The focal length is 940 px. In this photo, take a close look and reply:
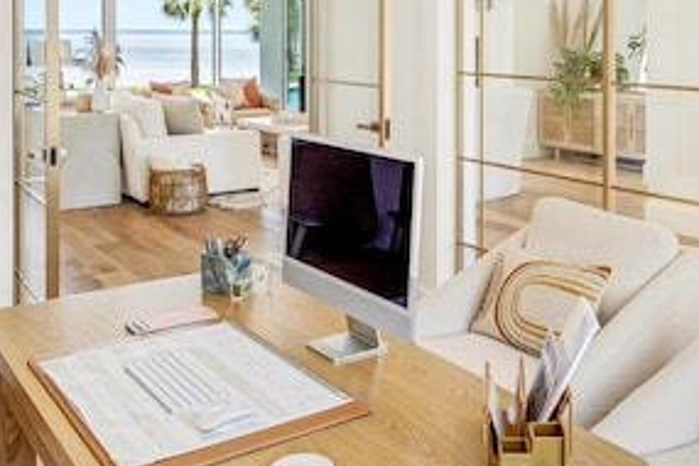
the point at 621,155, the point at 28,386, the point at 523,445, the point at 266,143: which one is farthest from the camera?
the point at 266,143

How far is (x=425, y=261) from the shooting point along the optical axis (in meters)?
4.33

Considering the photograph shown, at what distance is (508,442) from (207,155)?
6592 mm

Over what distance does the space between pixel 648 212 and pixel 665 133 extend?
0.96ft

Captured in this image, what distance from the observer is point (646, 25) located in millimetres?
3210

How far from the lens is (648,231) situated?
2.67 metres

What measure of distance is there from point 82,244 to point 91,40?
3.55 m

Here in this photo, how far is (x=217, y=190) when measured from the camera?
793 cm

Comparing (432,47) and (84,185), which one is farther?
(84,185)

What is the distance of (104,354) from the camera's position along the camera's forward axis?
1.96m

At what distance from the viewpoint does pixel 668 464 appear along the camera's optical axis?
2049 millimetres

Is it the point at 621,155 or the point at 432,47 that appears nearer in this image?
the point at 621,155

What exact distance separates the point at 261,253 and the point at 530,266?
3.40 meters

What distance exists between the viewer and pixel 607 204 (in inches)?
136

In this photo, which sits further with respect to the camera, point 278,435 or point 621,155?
point 621,155

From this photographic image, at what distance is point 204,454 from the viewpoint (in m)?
1.52

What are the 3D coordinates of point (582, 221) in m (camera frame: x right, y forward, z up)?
(0.72, 2.85, 0.03)

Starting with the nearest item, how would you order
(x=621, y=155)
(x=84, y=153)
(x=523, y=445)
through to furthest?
(x=523, y=445), (x=621, y=155), (x=84, y=153)

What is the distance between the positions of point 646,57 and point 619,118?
10.1 inches

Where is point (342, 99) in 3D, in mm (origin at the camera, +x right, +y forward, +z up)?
(-29, 4273, 610)

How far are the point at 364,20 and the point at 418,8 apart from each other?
28cm

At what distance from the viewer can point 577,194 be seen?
3616 millimetres

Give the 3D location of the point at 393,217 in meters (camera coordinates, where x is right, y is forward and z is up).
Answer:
(0.09, 1.81, 0.03)
